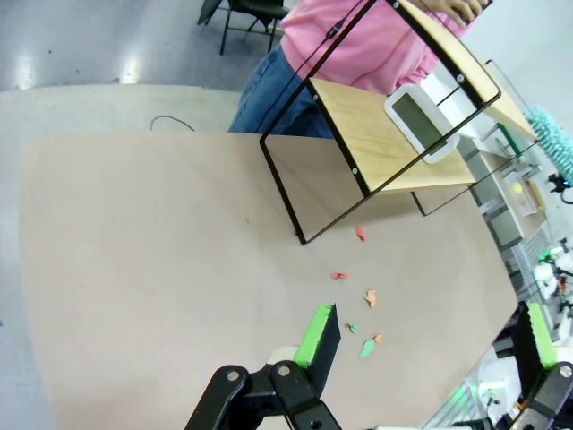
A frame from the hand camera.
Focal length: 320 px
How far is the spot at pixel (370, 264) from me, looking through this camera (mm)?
572 mm

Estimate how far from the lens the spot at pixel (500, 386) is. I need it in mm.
680 mm

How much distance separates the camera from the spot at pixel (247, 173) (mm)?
561 mm

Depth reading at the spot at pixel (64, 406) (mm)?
233 mm

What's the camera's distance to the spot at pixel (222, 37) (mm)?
1737 mm

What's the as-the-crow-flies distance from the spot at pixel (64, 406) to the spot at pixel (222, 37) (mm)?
2060 mm

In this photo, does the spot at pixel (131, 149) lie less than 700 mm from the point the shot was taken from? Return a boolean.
True

